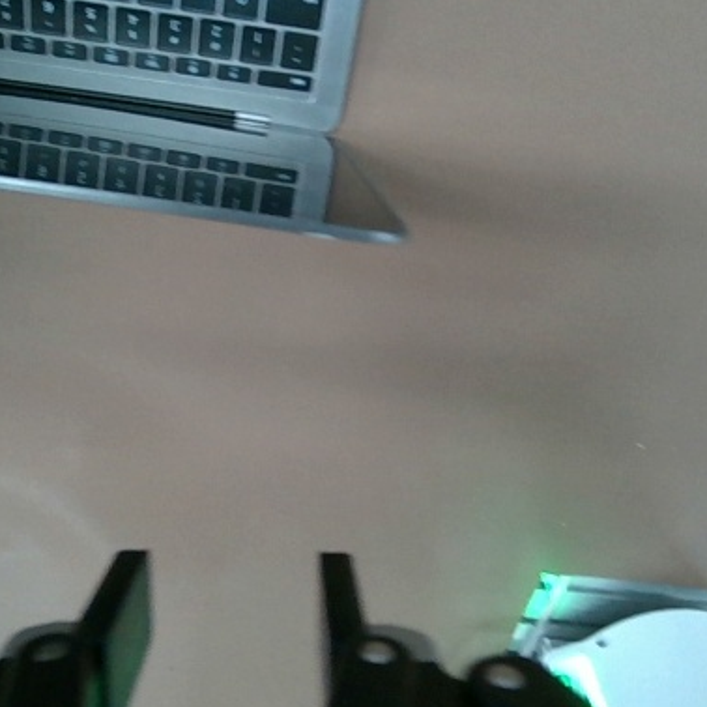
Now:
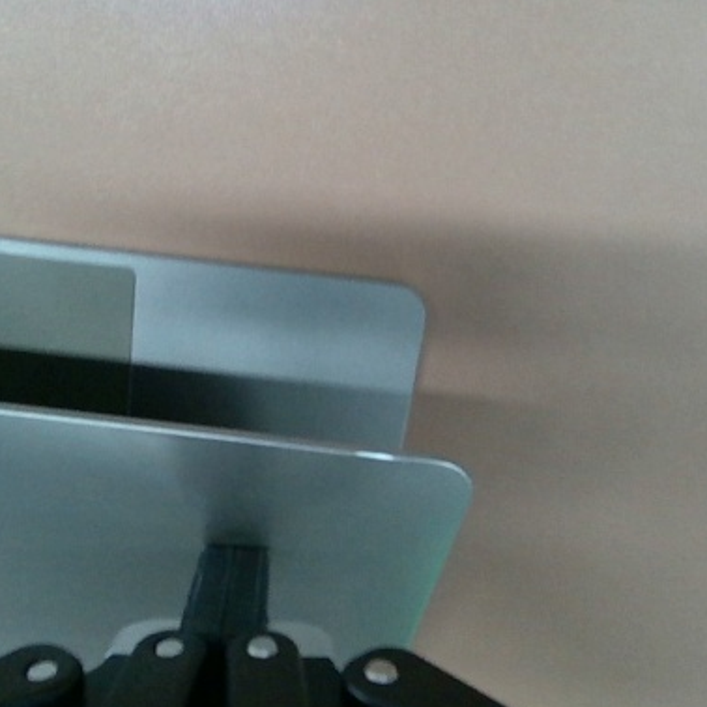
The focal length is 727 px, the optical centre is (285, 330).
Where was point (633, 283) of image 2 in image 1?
out of view
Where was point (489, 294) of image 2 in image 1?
out of view
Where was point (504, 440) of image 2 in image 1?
out of view
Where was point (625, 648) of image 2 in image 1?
out of view
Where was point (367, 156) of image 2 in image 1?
out of view
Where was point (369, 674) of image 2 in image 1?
on the gripper
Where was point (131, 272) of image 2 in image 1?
out of view
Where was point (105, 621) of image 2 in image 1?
out of view
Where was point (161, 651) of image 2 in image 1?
on the gripper
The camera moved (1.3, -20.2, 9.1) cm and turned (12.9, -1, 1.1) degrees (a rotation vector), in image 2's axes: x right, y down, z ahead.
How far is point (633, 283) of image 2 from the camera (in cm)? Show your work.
In image 1: out of view, so can't triangulate
Depth by eye ≈ 21.5 cm
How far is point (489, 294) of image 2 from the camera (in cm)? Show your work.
In image 1: out of view, so can't triangulate
Depth by eye ≈ 21.6 cm
